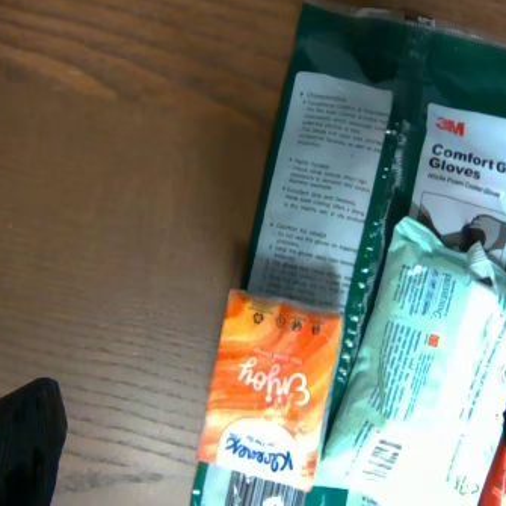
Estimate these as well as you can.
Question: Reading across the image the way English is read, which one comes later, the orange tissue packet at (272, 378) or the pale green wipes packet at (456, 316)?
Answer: the pale green wipes packet

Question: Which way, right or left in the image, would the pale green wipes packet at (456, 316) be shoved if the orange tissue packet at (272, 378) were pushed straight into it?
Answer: right

